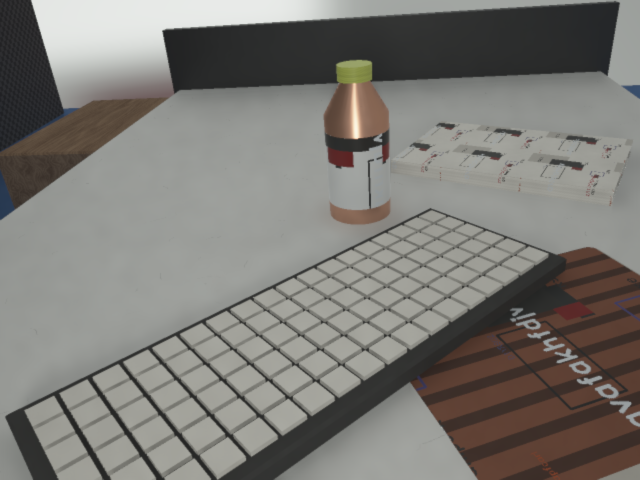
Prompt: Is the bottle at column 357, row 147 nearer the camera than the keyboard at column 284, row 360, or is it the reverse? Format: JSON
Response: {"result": "keyboard"}

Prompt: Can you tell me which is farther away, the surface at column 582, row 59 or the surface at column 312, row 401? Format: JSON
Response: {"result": "surface at column 582, row 59"}

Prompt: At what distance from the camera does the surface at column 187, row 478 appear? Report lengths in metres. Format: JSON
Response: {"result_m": 0.262}

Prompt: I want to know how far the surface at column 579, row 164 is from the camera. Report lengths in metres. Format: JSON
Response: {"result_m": 0.564}

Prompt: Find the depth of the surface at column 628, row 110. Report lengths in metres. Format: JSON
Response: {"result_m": 0.752}

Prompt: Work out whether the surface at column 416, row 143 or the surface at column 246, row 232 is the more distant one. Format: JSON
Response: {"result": "surface at column 416, row 143"}

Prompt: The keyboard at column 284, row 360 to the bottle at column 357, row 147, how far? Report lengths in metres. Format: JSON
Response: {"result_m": 0.218}

